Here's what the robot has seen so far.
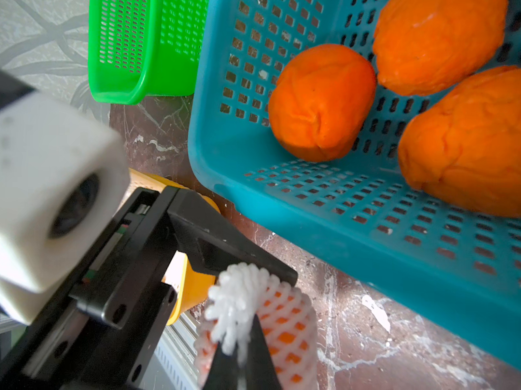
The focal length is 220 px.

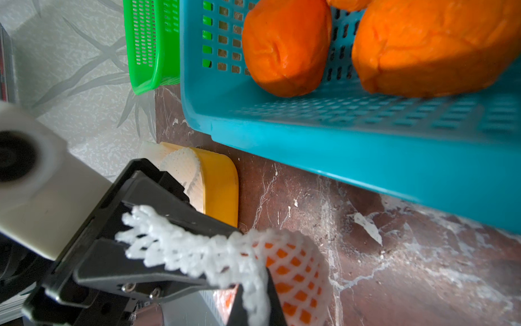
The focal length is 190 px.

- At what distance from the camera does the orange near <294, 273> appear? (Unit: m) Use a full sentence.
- The range from the camera to the orange near <294, 273> is 0.097 m.
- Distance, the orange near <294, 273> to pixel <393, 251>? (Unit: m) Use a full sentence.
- Measured point to point, the orange near <294, 273> and pixel <393, 251> are 0.098 m apart.
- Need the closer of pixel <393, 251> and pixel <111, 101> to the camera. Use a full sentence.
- Of pixel <393, 251> and pixel <111, 101>, the lower depth value goes to pixel <393, 251>.
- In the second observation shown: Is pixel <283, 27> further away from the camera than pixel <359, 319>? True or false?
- False
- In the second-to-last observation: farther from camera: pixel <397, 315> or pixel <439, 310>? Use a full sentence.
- Measured from the camera, the farther of pixel <397, 315> and pixel <439, 310> is pixel <397, 315>.
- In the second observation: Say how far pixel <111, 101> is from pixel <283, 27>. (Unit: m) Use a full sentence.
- The distance from pixel <111, 101> to pixel <283, 27> is 0.724 m.
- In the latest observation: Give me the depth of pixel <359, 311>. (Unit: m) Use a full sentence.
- The scene depth at pixel <359, 311> is 0.169 m.
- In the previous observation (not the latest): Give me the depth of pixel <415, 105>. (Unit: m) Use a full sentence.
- The image puts pixel <415, 105> at a depth of 0.167 m.
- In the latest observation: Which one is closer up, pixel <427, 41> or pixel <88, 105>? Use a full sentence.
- In the comparison between pixel <427, 41> and pixel <88, 105>, the closer to the camera is pixel <427, 41>.
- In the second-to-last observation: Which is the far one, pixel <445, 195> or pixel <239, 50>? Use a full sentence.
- Of pixel <445, 195> and pixel <239, 50>, the one sitting further away is pixel <239, 50>.
